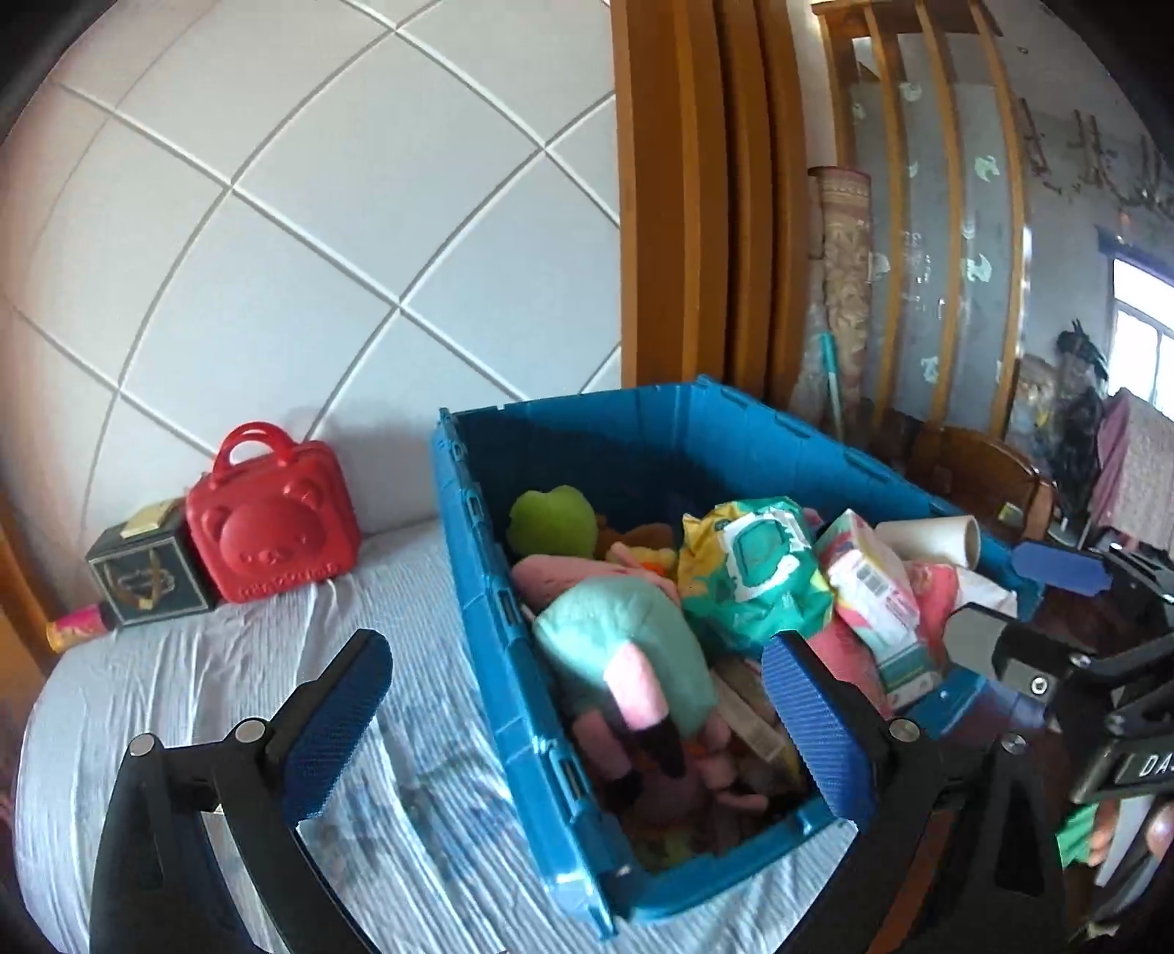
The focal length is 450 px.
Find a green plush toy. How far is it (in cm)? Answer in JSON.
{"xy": [556, 525], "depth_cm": 54.9}
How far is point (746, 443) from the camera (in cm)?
57.6
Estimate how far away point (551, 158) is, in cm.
70.3
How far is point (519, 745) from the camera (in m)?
0.18
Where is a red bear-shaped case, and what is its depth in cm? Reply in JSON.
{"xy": [271, 521], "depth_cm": 60.2}
